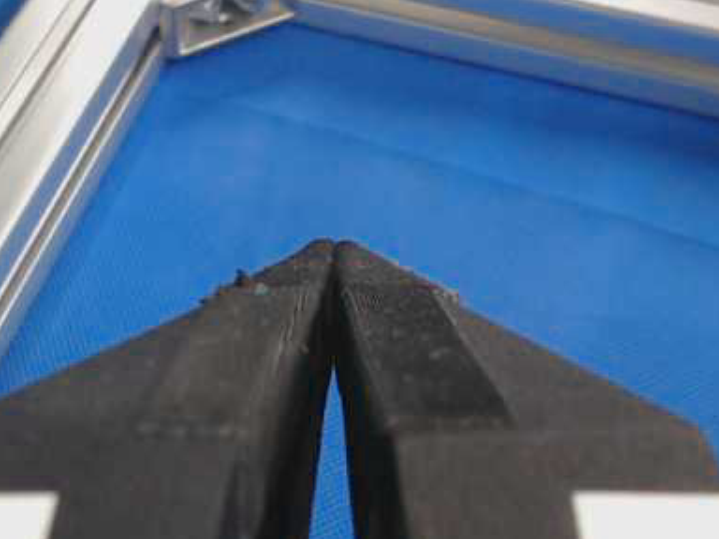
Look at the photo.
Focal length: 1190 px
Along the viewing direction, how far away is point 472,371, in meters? 0.090m
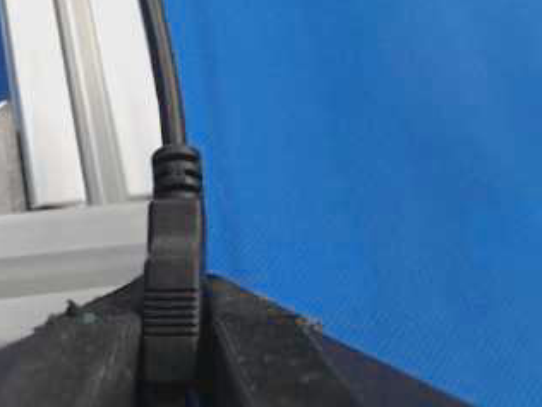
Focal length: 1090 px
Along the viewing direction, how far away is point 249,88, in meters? 0.271m
